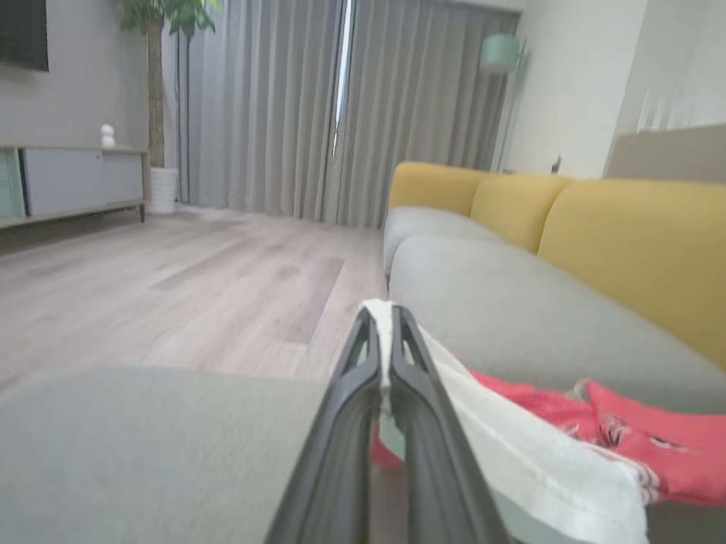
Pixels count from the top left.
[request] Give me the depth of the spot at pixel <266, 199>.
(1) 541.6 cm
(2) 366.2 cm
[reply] (2)
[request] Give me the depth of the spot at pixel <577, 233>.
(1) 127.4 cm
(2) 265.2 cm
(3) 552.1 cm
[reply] (1)
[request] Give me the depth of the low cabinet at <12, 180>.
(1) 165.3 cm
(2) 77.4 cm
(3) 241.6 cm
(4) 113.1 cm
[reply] (1)
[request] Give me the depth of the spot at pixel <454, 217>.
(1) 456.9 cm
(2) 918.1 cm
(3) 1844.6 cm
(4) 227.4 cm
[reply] (4)
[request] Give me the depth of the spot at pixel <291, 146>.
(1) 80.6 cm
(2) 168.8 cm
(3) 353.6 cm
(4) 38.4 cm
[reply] (3)
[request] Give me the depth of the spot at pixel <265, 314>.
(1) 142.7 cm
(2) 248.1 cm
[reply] (1)
